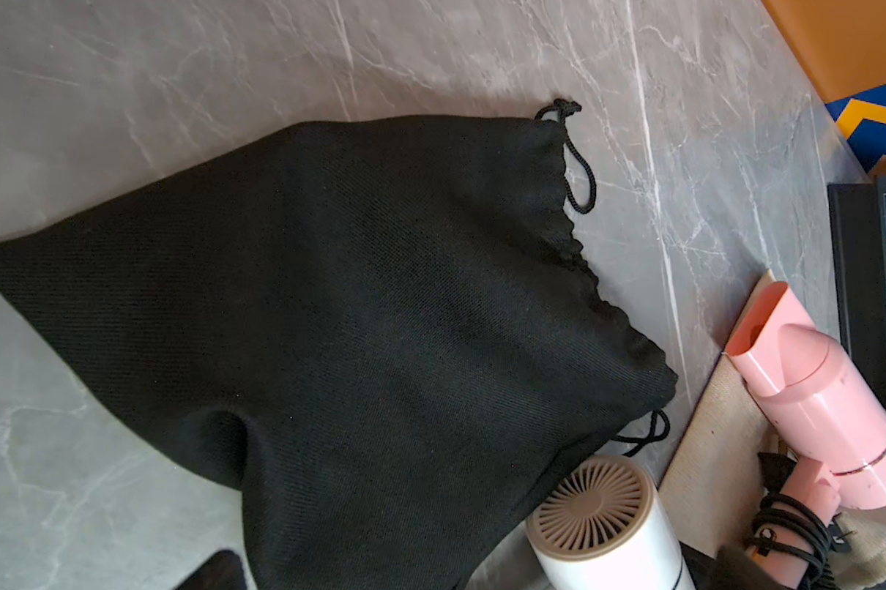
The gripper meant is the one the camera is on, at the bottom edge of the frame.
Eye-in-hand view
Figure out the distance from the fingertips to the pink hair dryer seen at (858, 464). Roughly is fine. about 36 centimeters
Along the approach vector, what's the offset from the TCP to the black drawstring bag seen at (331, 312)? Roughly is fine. about 10 centimeters
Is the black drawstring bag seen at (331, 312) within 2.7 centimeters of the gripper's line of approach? no
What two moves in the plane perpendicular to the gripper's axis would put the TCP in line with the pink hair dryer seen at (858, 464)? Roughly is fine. right 26 centimeters, down 16 centimeters
